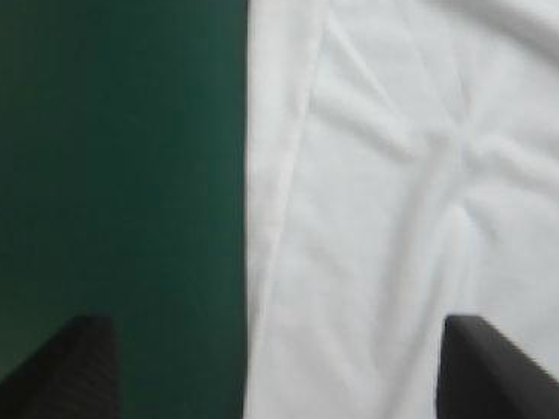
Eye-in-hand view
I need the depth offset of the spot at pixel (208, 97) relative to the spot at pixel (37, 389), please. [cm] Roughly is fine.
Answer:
26 cm.
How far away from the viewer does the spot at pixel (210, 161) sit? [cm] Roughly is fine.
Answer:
34 cm.
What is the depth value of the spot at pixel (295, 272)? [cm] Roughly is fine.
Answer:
33 cm.
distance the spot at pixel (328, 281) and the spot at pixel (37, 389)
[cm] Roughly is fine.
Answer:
24 cm.
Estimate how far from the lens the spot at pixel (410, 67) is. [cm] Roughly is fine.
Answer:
33 cm.
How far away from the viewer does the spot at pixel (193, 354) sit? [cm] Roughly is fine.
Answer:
32 cm.
